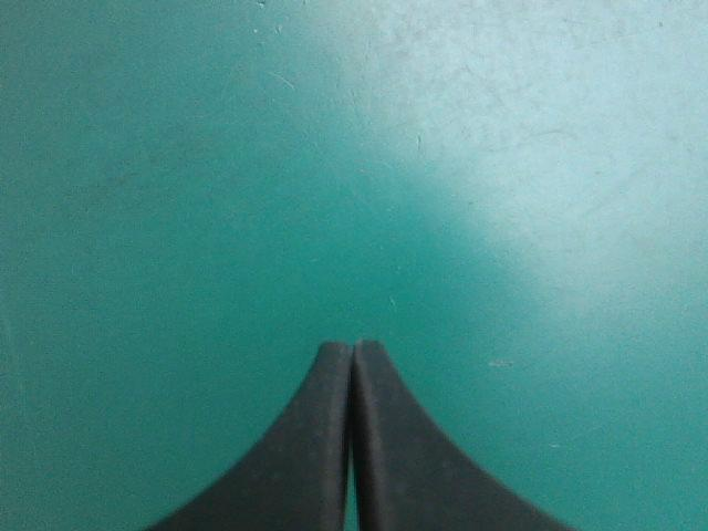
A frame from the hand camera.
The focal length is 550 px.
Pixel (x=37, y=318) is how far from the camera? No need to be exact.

Approximately 26 centimeters

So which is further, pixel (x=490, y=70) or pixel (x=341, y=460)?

Pixel (x=490, y=70)

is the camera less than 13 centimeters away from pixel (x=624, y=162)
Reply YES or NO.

NO

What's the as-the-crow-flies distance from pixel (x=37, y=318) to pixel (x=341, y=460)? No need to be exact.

Approximately 23 centimeters

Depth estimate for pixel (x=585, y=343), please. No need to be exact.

Approximately 22 centimeters

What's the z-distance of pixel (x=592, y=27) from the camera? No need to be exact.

Approximately 21 centimeters

